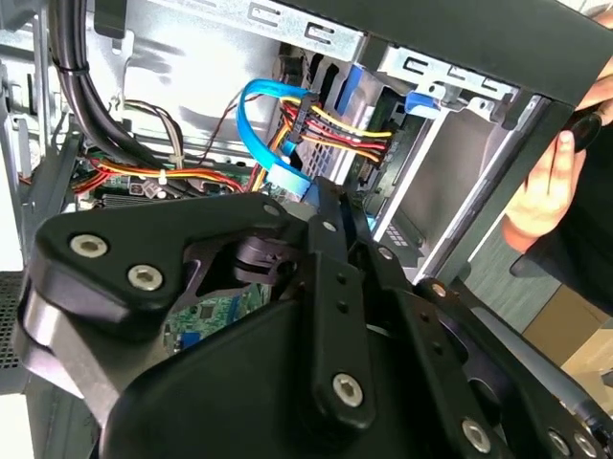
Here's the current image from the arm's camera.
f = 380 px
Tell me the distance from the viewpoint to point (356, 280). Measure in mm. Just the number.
95
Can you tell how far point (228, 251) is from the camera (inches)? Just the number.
4.2
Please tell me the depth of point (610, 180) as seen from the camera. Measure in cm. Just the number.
51.3
